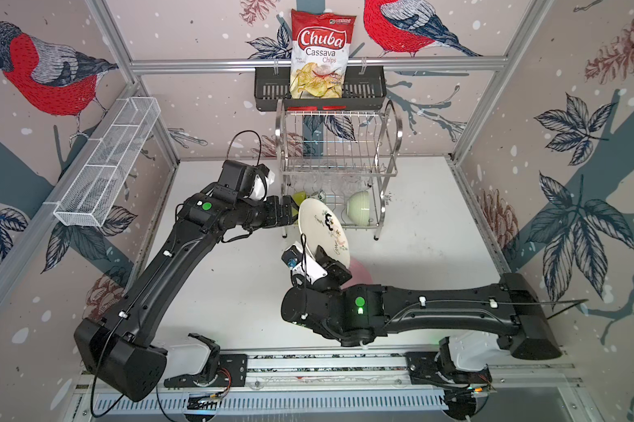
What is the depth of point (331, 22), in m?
0.833
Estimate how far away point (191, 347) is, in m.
0.588
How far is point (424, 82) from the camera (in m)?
1.027
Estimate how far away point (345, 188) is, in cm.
101.6
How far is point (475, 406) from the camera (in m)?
0.706
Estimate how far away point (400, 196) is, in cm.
111.0
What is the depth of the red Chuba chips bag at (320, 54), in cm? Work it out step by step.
Opposite edges: (291, 54), (350, 54)
True span: about 17.1 cm
Span in pixels = 350 - 291 = 59 px
Focal length: about 300 px
Depth = focal length * true span / span in pixels = 300 * 17.1 / 59 = 86.9 cm
